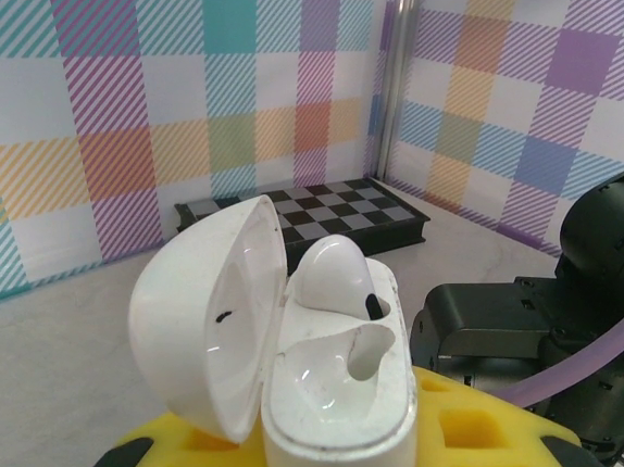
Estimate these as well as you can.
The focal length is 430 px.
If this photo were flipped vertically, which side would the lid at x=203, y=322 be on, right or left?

Left.

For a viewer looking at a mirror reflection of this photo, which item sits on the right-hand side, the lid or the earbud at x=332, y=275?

The lid.

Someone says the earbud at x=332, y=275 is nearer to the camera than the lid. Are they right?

No.

